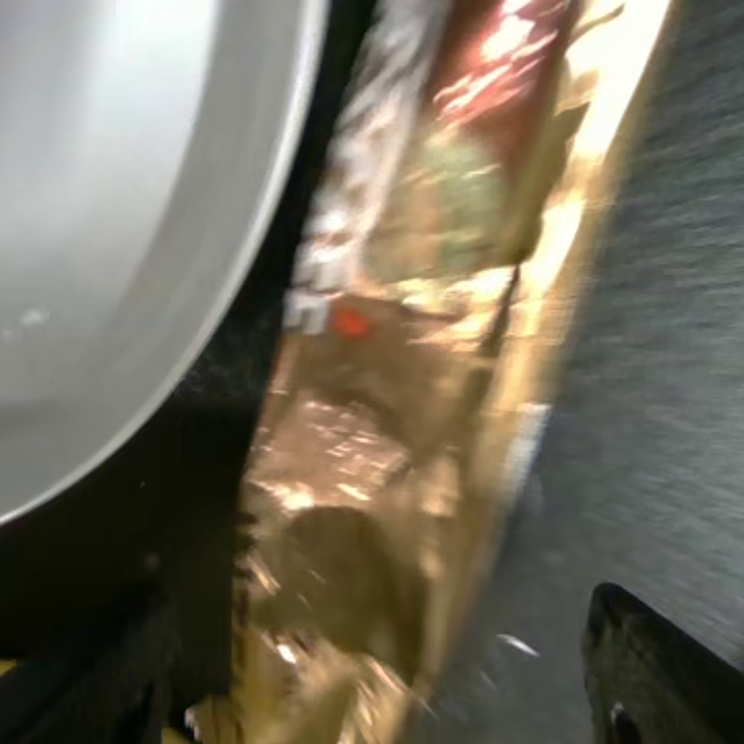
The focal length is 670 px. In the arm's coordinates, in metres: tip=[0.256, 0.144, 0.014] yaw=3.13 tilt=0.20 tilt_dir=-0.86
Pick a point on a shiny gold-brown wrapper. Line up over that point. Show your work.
Shiny gold-brown wrapper: at (447, 251)
Where the gripper would land: (379, 587)
Gap right in the image ≈ 0.008 m
Gap up in the image ≈ 0.051 m
Image right, in the arm's axes = (cos(yaw), sin(yaw)) = (cos(3.13), sin(3.13)) = (-1.000, 0.012)
Image up, in the arm's axes = (-sin(yaw), cos(yaw)) = (-0.012, -1.000)
Move = gap right × image right + gap up × image up = 0.008 × (-1.000, 0.012) + 0.051 × (-0.012, -1.000) = (-0.009, -0.051) m
New position = tip + move = (0.256, 0.144) + (-0.009, -0.051) = (0.247, 0.093) m
Distance to move = √((-0.009)² + (-0.051)²) = 0.052 m
Lined up before moving (within 0.02 m)? 0.052 ≥ 0.02, so no
